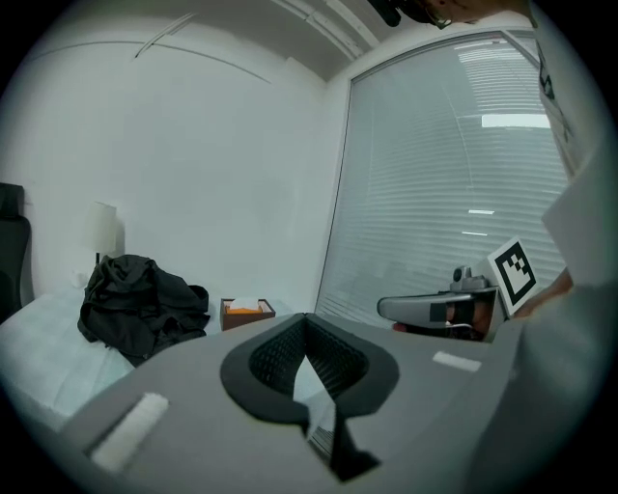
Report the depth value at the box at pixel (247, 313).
Somewhere near 19.0 inches.
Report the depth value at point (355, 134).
Somewhere near 25.8 inches.
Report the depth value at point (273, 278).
Somewhere near 33.9 inches.
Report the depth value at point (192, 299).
Somewhere near 16.4 inches.
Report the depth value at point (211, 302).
Somewhere near 25.2 inches.
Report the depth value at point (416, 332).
Somewhere near 4.9 inches.
